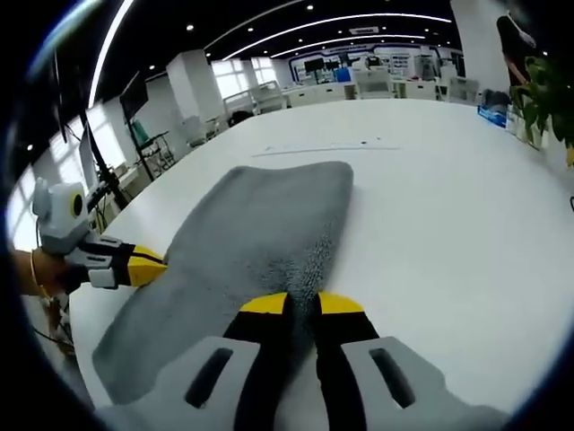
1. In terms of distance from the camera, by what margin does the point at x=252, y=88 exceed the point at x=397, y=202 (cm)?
216.6
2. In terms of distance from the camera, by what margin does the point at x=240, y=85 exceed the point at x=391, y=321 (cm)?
476.6
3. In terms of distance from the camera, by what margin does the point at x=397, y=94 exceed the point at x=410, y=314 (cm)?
176.3
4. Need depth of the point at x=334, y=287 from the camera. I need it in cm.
12.9
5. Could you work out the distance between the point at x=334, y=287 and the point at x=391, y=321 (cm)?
4.9
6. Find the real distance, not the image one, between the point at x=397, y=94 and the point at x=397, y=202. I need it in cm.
252.9
